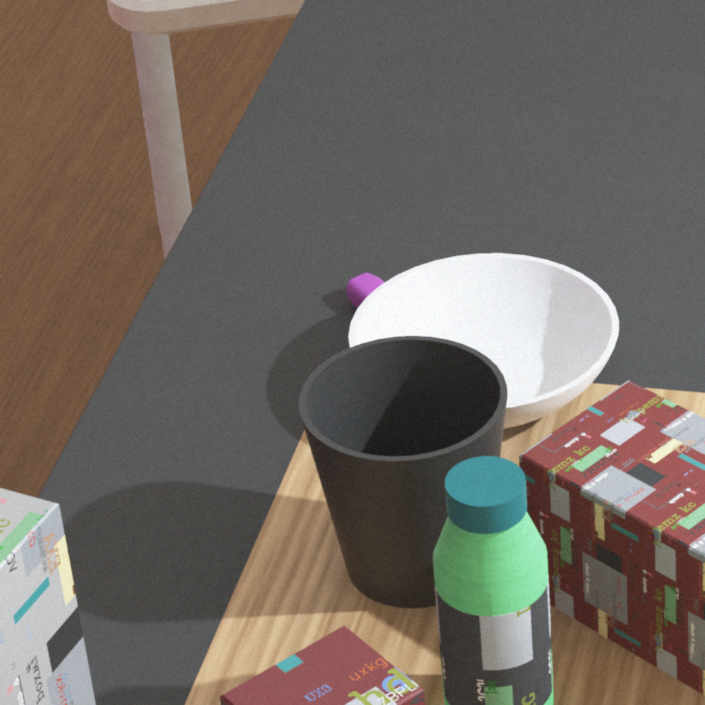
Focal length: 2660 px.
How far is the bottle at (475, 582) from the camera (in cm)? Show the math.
Physical size ≈ 4.2 cm
Edges: (435, 585), (547, 578)
Size in pixels = sqrt((547 - 435)^2 + (585 - 578)^2) = 112 px
Depth = focal length * physical size / size in pixels = 2660 * 4.2 / 112 = 99.8 cm
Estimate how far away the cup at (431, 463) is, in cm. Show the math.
Physical size ≈ 7.6 cm
Edges: (325, 496), (501, 443)
Size in pixels = sqrt((501 - 325)^2 + (496 - 443)^2) = 184 px
Depth = focal length * physical size / size in pixels = 2660 * 7.6 / 184 = 109.9 cm
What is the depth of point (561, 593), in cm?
109.0
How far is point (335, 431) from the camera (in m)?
1.112
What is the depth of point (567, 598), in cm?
108.8
